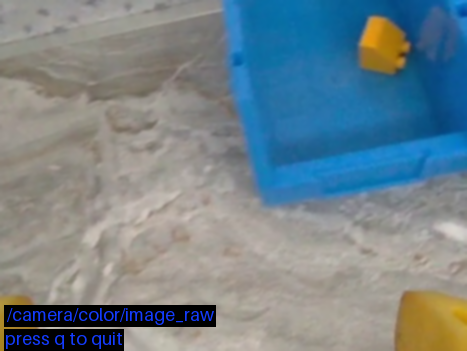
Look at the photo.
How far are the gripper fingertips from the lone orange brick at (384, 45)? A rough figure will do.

My estimate: 38 cm.

